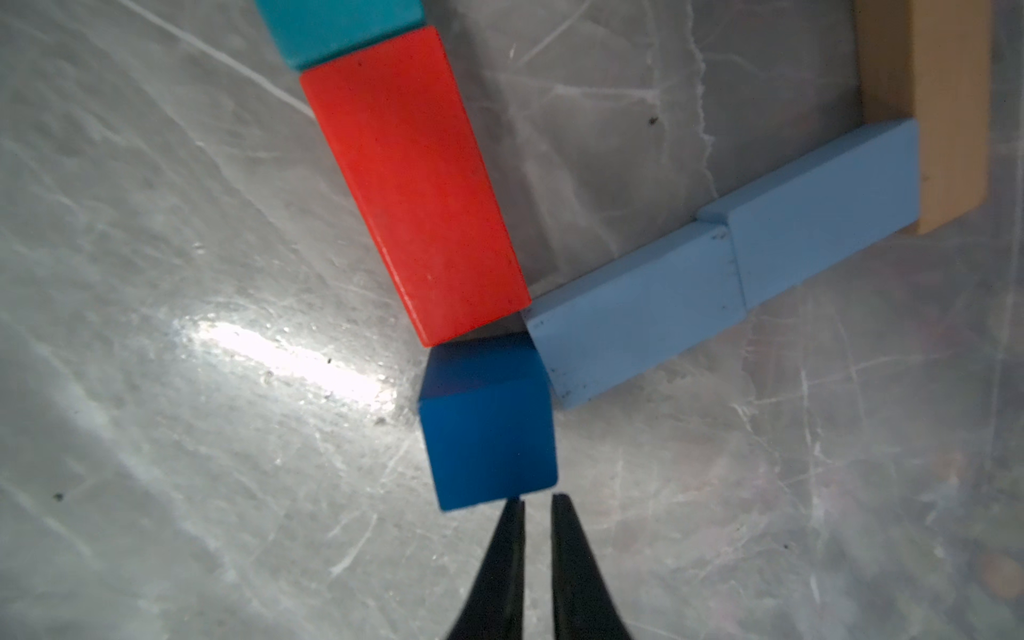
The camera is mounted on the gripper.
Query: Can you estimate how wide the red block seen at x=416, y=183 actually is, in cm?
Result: 2.9 centimetres.
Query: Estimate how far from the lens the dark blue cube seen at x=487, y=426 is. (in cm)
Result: 8.2 centimetres.
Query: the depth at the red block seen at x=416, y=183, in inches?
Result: 3.1 inches.
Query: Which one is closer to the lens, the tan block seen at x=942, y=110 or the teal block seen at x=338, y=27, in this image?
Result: The teal block.
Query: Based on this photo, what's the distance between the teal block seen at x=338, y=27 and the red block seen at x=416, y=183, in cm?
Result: 3.0 centimetres.
